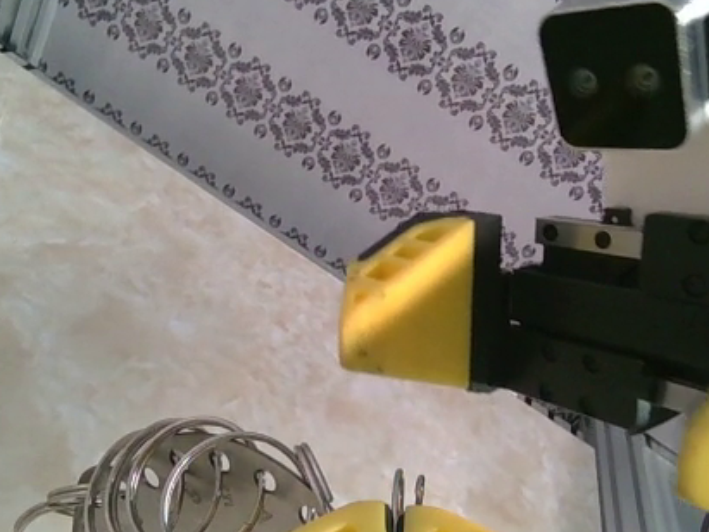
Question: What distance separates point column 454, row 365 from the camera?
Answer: Estimated at 21.8 centimeters.

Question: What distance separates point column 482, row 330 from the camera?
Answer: Estimated at 22.6 centimeters.

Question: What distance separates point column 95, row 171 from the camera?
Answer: Estimated at 58.4 centimeters.

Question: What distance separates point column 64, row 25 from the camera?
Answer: Estimated at 72.5 centimeters.

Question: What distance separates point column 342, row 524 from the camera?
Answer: Estimated at 8.3 centimeters.

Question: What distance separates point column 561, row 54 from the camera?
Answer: Estimated at 19.2 centimeters.

